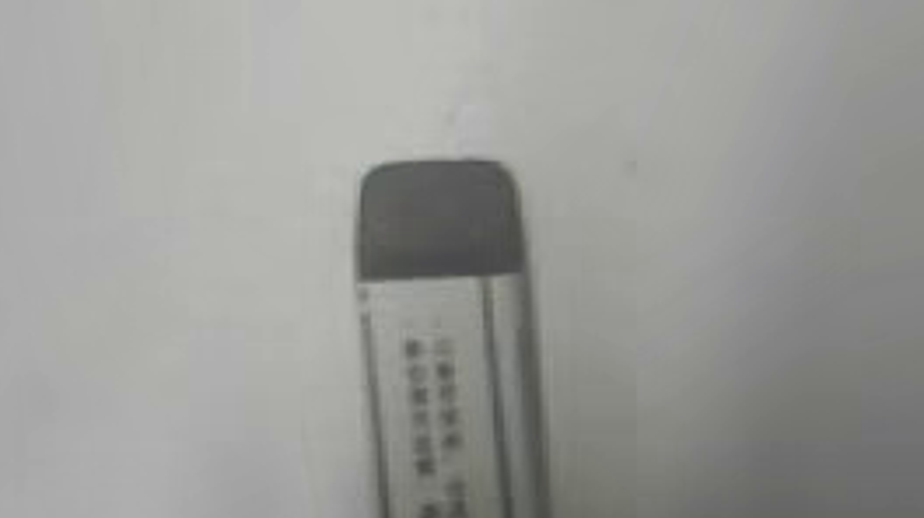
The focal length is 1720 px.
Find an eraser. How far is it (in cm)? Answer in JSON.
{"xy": [456, 498], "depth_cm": 16.6}
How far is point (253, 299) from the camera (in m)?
0.176
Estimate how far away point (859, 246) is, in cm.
17.6
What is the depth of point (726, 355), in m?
0.176
